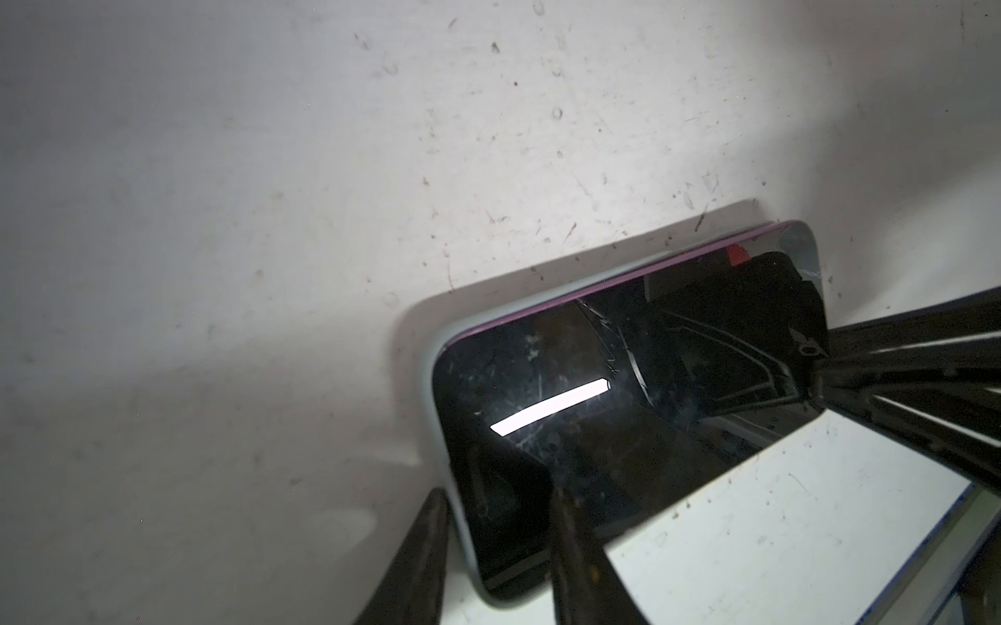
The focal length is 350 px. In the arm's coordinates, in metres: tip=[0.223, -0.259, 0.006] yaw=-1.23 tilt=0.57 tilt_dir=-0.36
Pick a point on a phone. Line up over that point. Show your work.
Phone: pixel (613, 389)
Going straight down, the gripper lands at: (495, 507)
Gap right in the picture ≈ 0.036 m
Gap up in the picture ≈ 0.027 m
Picture right, in the arm's axes = (cos(yaw), sin(yaw)) = (cos(-1.23), sin(-1.23)) = (0.334, -0.942)
Picture up, in the arm's axes = (-sin(yaw), cos(yaw)) = (0.942, 0.334)
Move = gap right × picture right + gap up × picture up = 0.036 × (0.334, -0.942) + 0.027 × (0.942, 0.334) = (0.037, -0.025) m
Goal = tip + move = (0.223, -0.259) + (0.037, -0.025) = (0.260, -0.284) m
Length of the move = √(0.037² + (-0.025)²) = 0.045 m
Lined up before the move (within 0.02 m)? 0.045 ≥ 0.02, so no
